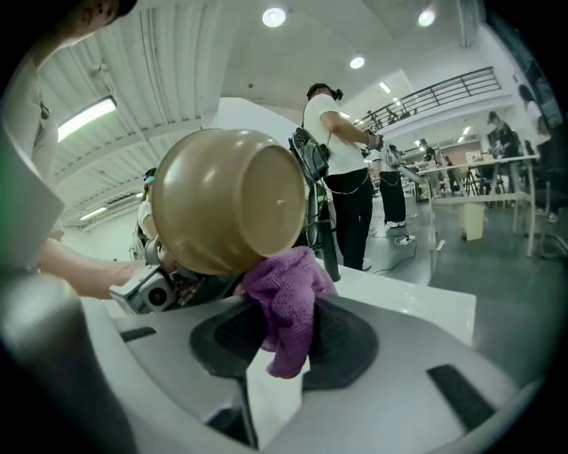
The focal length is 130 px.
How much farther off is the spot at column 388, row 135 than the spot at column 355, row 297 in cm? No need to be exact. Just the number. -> 297
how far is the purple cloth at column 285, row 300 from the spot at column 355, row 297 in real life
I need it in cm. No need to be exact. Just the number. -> 28
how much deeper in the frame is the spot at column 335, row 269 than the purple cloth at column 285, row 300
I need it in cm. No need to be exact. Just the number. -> 27
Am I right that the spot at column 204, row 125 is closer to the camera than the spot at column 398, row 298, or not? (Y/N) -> N.
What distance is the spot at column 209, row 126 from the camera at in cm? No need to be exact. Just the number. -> 139
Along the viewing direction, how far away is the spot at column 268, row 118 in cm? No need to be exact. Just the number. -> 249
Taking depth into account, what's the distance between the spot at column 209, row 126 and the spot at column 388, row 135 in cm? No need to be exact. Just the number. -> 505
